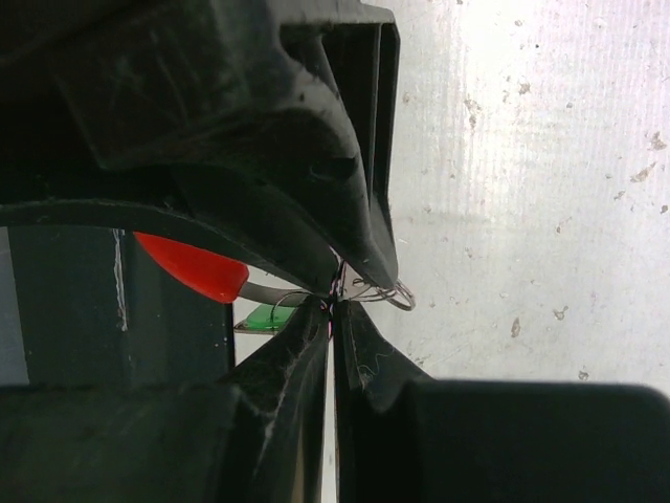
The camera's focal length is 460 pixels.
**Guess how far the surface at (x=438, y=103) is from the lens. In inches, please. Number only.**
8.8

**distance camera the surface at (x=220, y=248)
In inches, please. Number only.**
4.4

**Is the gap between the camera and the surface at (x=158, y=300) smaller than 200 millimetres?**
No

